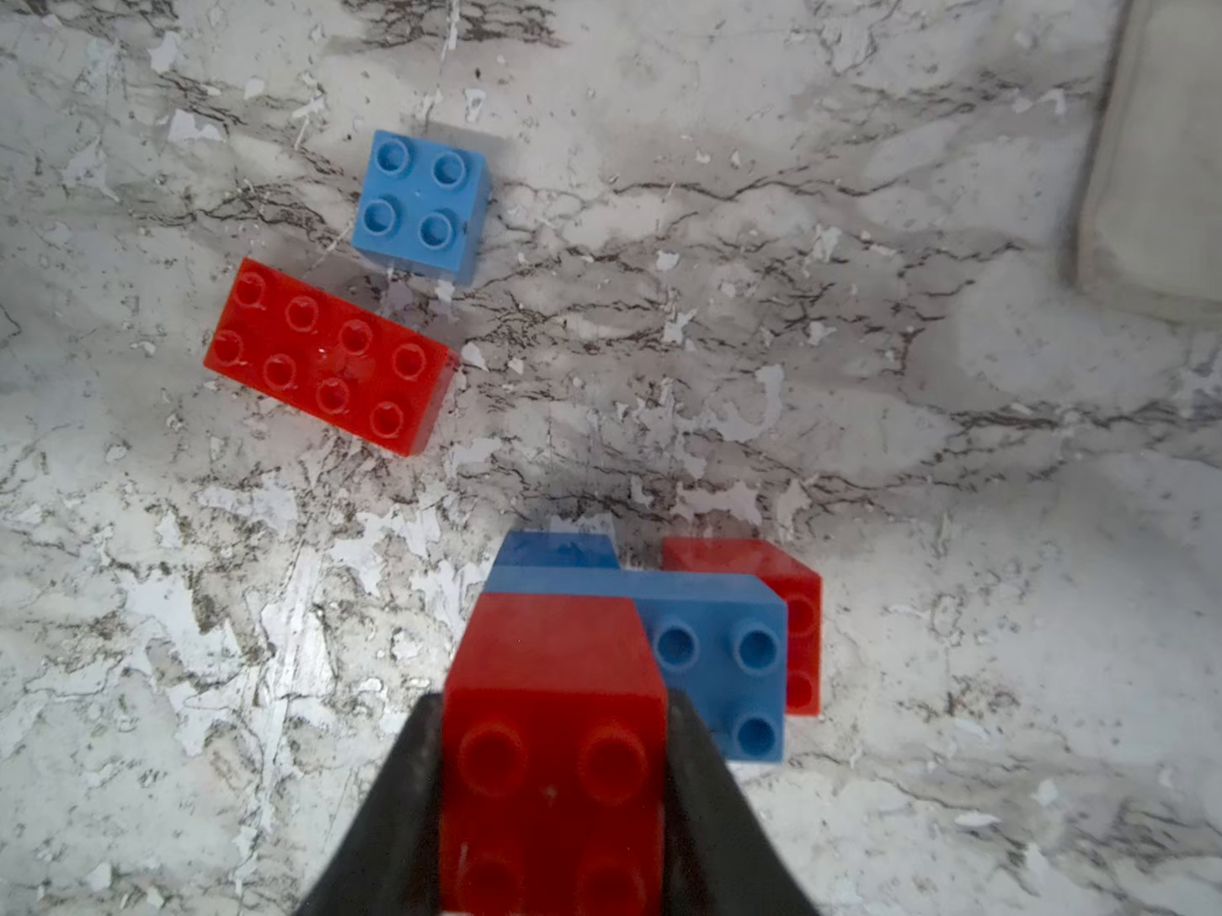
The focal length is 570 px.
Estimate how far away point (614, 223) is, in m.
0.176
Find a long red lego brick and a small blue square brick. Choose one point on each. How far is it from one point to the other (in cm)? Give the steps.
Long red lego brick: pixel (299, 345), depth ~ 16.1 cm
Small blue square brick: pixel (423, 205), depth ~ 15.9 cm
Gap across the image ~ 5.1 cm
Depth gap = 16.1 - 15.9 = 0.2 cm
Total distance = sqrt(gap across the image**2 + depth gap**2) = sqrt(5.1**2 + 0.2**2) = 5.1 cm
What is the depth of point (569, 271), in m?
0.176
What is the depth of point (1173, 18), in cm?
16.2
